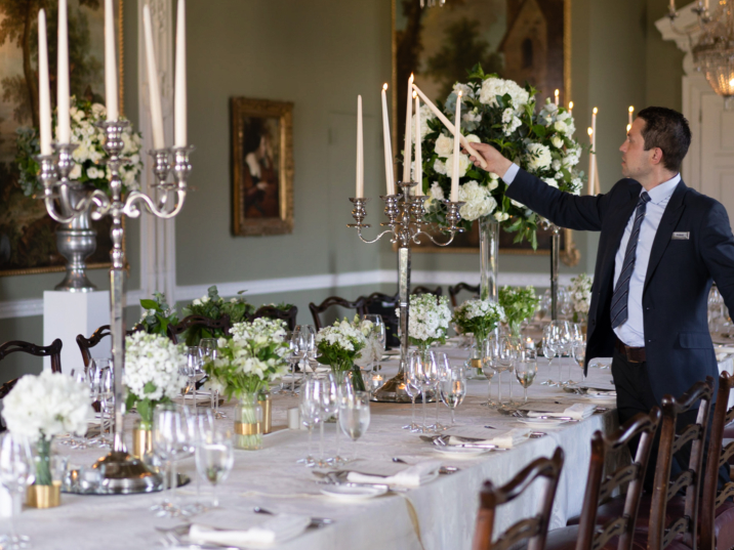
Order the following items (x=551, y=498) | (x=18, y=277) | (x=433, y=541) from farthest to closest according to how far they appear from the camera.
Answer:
(x=18, y=277), (x=433, y=541), (x=551, y=498)

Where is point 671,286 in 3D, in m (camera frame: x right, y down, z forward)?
(1.12, 0.04, 4.09)

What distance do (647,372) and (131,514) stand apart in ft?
7.26

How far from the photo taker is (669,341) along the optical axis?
13.2 feet

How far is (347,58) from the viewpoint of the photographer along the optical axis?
10.7 meters

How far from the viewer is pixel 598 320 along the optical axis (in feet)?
13.9

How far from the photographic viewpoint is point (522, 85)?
10159 millimetres

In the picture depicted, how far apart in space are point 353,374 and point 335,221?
6780 mm

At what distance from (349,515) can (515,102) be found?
9.89ft

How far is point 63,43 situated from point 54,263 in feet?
18.2

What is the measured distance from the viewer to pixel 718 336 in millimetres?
6451

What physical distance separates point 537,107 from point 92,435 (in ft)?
25.3

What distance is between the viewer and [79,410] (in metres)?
2.53

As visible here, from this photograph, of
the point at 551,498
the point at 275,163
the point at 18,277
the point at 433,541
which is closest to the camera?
the point at 551,498

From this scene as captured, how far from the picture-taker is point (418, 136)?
4.07m

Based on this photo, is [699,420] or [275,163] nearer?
[699,420]

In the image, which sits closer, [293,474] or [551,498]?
[551,498]

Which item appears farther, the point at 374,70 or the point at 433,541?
the point at 374,70

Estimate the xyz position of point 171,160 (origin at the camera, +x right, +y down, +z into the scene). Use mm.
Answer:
(-465, -274, 2575)

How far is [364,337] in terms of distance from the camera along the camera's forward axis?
3942 mm

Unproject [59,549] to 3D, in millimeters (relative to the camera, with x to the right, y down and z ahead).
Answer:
(-637, 570, 2245)

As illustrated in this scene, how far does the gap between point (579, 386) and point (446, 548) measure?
1832 mm

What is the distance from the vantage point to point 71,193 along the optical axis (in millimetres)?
2502
